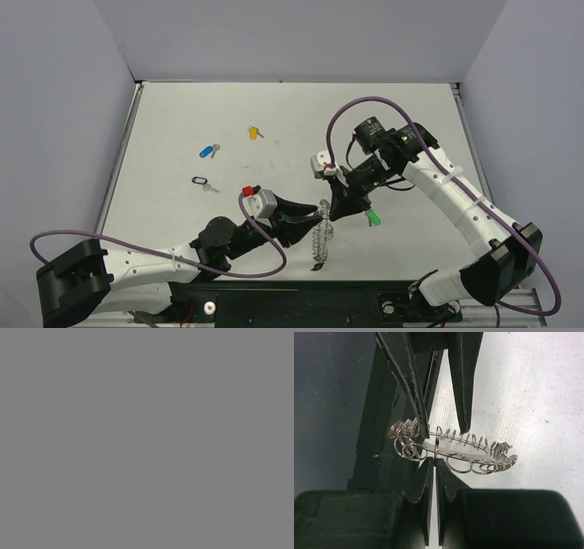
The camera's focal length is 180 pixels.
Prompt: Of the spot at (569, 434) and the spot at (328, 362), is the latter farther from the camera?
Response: yep

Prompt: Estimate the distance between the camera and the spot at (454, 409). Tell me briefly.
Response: 14.3 inches.

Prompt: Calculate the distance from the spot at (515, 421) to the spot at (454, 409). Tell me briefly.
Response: Best guess: 4.7 inches.

